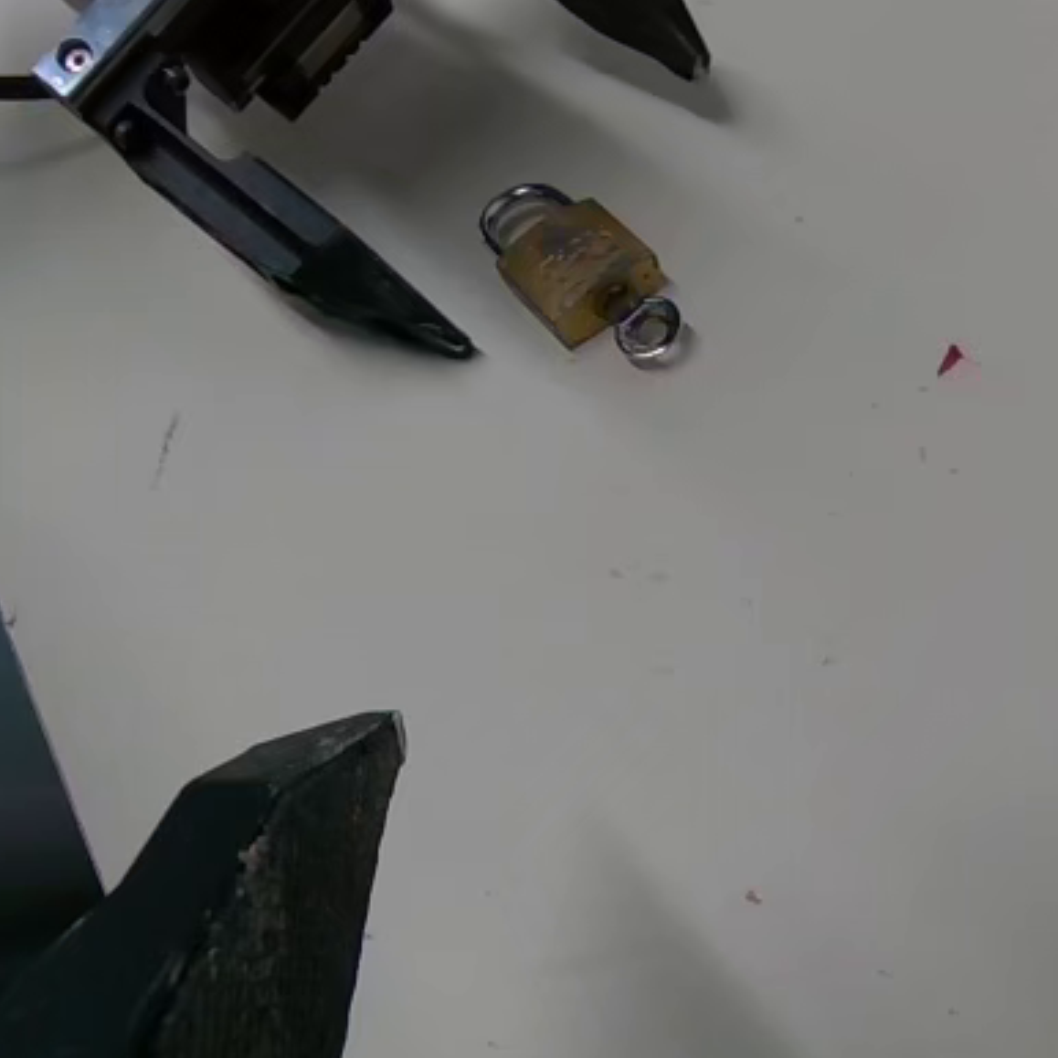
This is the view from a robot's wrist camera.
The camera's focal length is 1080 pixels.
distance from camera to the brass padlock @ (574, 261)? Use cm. ~20.1cm
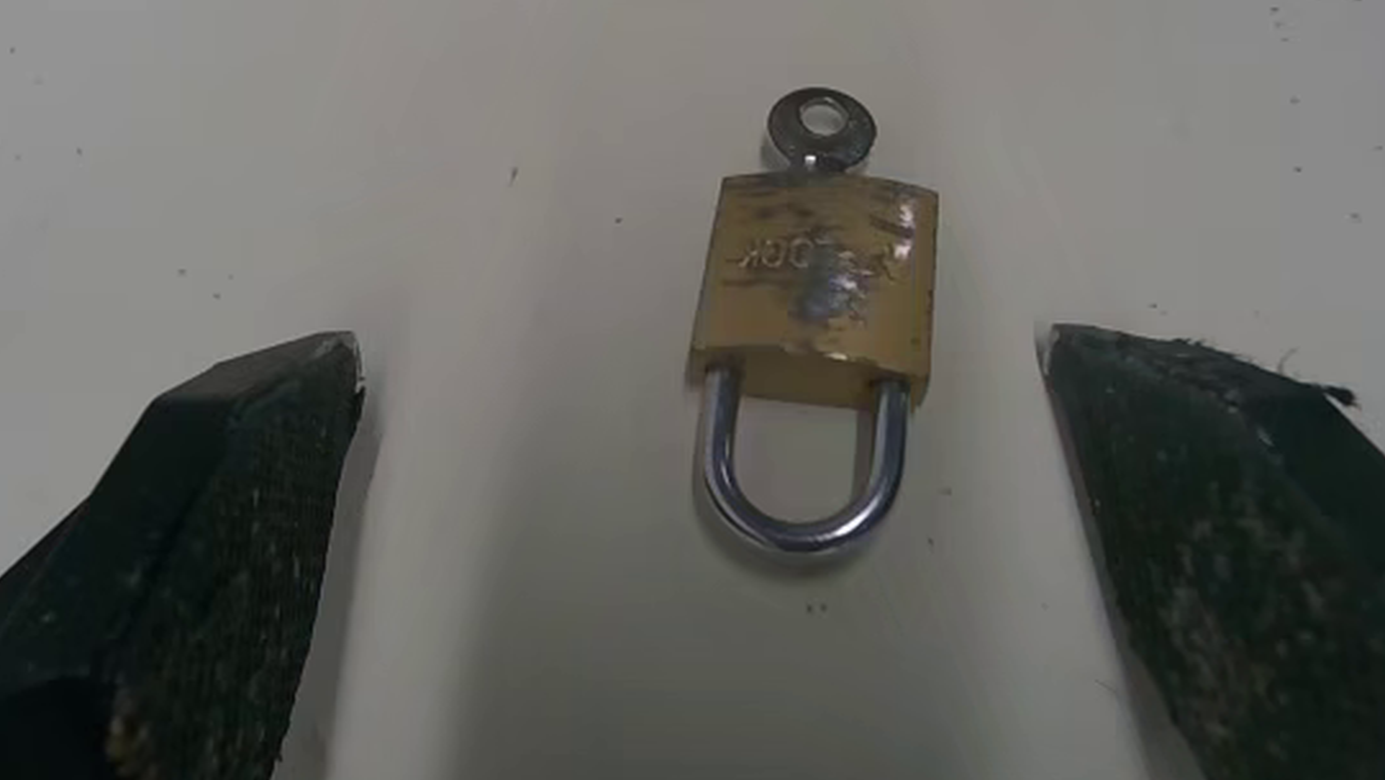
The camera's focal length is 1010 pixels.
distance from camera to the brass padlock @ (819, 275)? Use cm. ~10.0cm
